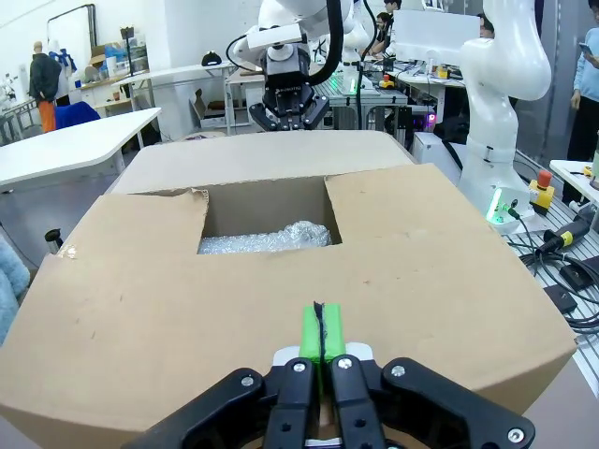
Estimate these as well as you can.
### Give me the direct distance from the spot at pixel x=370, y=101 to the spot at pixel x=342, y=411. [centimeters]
Around 218.7cm.

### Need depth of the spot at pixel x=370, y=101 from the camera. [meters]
2.036m, roughly.

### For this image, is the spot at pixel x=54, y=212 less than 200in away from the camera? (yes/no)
Yes

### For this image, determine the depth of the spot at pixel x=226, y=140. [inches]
That's 17.0in.

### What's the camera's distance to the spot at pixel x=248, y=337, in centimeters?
It's about 15.7cm away.

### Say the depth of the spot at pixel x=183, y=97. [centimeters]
Estimated at 343.6cm.

